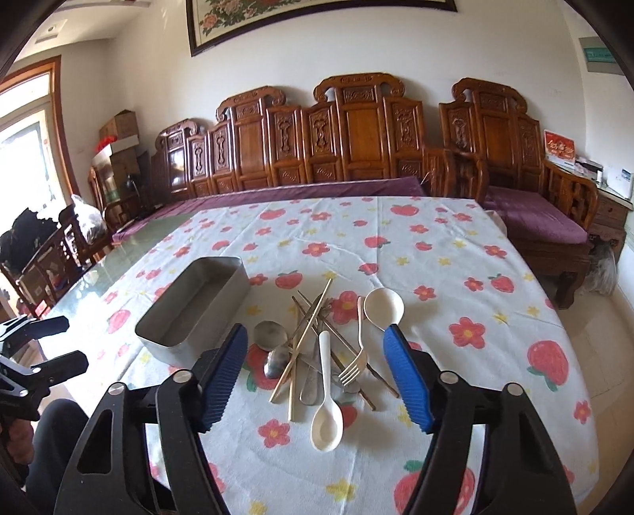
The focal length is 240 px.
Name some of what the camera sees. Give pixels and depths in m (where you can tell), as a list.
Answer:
- fork (354, 364): 0.245 m
- empty grey metal tray (158, 340)
- purple cushion (300, 190): 1.264 m

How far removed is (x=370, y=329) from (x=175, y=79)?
7.097 ft

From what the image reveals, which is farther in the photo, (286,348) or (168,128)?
(168,128)

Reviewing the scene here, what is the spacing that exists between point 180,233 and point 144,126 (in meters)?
1.764

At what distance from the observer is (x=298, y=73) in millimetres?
1137

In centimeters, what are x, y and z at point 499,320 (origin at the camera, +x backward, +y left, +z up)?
(-27.4, -26.6, -7.7)

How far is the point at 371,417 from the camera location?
0.701ft

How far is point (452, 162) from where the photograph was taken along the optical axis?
667mm

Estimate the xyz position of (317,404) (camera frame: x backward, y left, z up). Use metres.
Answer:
(-0.236, -0.002, -0.149)

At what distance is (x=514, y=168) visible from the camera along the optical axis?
0.973 m

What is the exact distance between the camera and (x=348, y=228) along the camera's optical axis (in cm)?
56.6

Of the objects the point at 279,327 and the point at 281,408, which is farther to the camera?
the point at 279,327

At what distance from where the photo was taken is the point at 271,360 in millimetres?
278

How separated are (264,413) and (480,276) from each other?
0.395 m

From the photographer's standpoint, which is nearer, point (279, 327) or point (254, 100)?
point (279, 327)

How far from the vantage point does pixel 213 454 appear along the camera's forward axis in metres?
0.187

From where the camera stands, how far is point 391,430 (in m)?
0.197

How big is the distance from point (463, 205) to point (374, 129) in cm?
81.4
